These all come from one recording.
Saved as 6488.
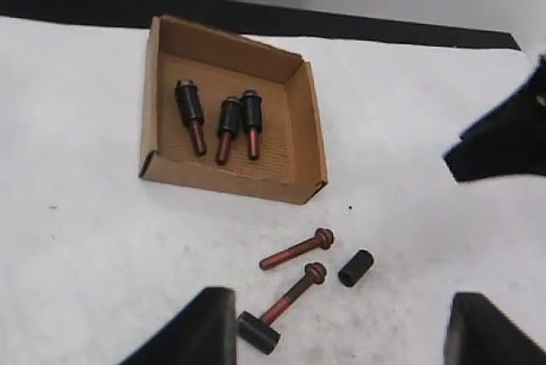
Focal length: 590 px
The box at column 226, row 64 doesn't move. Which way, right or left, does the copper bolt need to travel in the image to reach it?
left
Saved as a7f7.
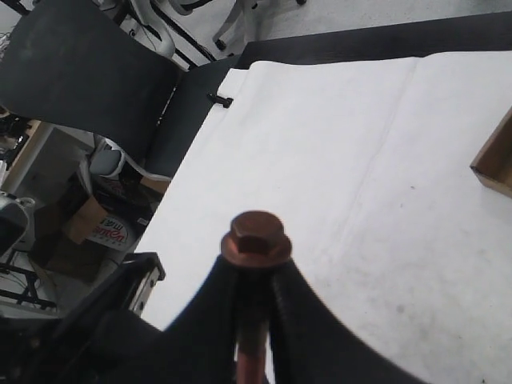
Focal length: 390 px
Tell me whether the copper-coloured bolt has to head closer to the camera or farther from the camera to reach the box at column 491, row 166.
farther
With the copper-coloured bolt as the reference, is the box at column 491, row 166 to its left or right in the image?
right
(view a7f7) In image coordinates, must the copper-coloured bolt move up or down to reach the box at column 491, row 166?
up
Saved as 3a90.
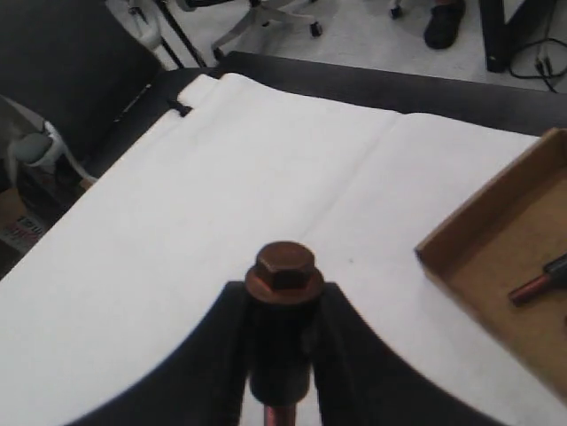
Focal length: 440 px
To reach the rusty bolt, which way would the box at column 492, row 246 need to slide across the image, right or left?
left
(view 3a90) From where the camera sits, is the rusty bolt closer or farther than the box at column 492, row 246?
closer
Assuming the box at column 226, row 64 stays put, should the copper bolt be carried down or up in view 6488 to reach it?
up
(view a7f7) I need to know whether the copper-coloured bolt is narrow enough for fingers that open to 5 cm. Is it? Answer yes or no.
yes
